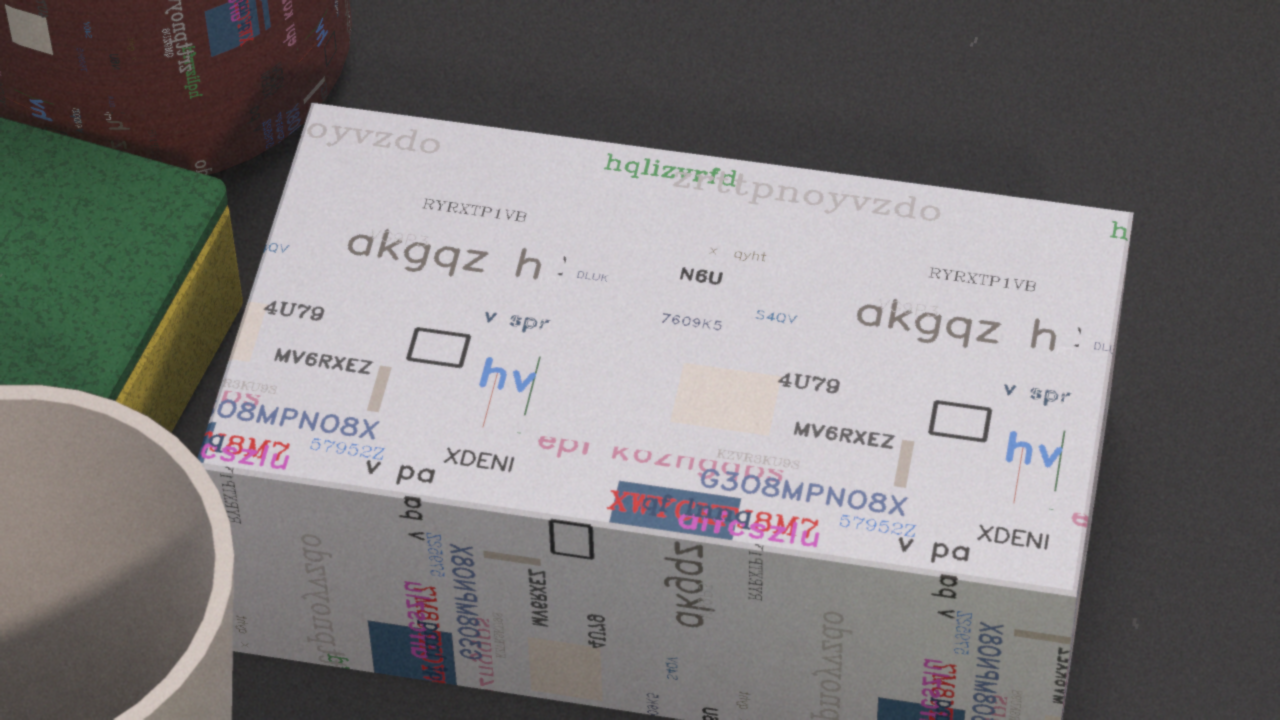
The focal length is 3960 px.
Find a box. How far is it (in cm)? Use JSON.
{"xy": [666, 427], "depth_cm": 73.1}
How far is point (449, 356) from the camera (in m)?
0.742
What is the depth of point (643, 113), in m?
0.861
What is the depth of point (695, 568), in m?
0.723
